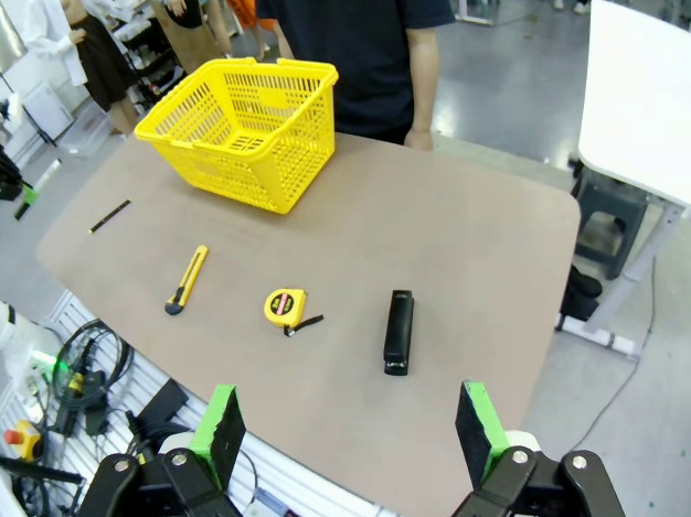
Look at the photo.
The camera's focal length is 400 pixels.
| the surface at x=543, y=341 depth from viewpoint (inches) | 20.5 |
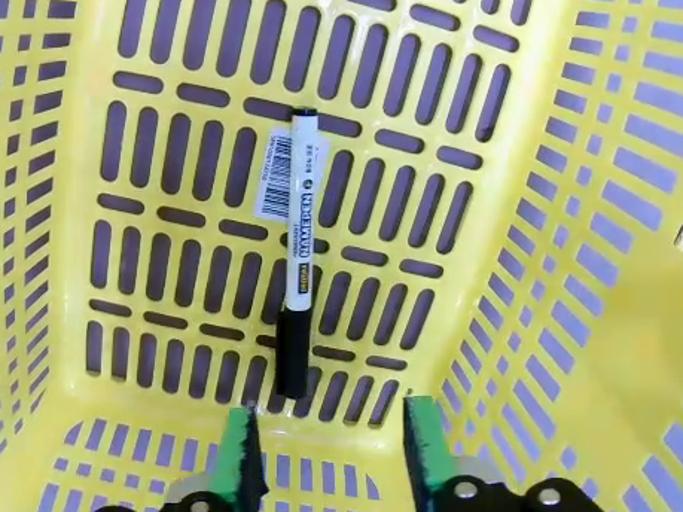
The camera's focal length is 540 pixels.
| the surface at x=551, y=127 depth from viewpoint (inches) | 8.2 |
